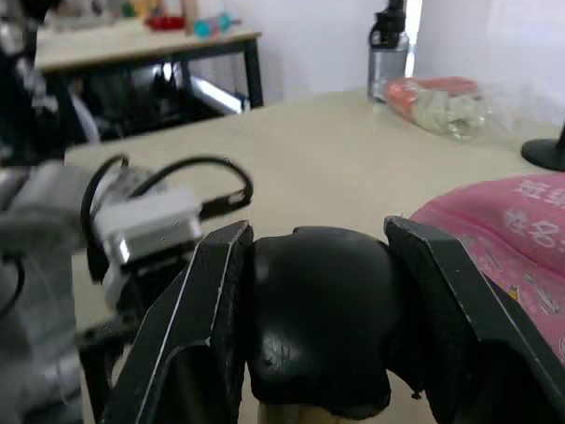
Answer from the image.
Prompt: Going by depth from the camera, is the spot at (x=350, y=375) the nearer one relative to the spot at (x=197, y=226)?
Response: Yes

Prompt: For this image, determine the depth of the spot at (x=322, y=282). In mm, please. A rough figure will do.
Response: 73 millimetres

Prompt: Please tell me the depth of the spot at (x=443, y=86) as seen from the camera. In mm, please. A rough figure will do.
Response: 687 millimetres

